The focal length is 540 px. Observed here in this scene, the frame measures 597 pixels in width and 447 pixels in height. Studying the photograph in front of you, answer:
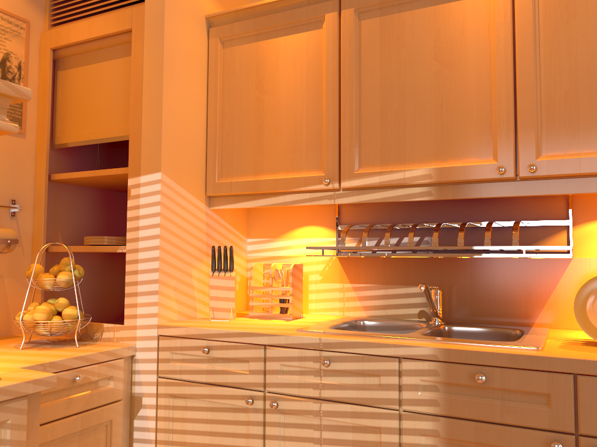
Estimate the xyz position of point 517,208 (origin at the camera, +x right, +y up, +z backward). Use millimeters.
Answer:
(805, 56, -2001)

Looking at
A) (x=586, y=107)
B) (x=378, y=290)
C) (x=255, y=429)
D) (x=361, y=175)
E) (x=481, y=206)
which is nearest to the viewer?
(x=586, y=107)

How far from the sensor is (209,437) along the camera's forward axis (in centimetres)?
185

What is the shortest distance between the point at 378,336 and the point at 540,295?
690 millimetres

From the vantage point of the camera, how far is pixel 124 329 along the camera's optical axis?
2045 millimetres

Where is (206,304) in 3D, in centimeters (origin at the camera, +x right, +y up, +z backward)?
(-38, -34, -224)

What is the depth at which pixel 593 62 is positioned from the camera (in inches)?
64.0

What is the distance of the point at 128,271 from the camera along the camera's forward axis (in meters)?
2.05

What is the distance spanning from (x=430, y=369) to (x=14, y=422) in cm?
112

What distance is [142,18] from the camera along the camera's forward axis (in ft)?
6.86

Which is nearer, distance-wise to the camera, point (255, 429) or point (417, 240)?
point (255, 429)

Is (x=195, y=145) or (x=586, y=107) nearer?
(x=586, y=107)

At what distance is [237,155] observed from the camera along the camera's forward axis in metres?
2.19

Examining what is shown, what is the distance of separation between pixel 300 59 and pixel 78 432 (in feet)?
5.04

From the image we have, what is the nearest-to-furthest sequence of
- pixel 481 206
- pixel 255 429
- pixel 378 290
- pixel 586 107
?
pixel 586 107, pixel 255 429, pixel 481 206, pixel 378 290

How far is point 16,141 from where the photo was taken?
2.25 metres

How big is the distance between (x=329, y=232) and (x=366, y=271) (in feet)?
0.78

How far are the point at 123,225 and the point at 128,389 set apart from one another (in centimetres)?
102

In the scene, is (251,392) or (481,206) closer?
(251,392)

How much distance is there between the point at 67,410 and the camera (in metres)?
1.74

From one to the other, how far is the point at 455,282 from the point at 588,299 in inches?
22.2

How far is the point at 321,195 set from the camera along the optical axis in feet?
6.68

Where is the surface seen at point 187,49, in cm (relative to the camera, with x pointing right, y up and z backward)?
(-44, 70, -216)
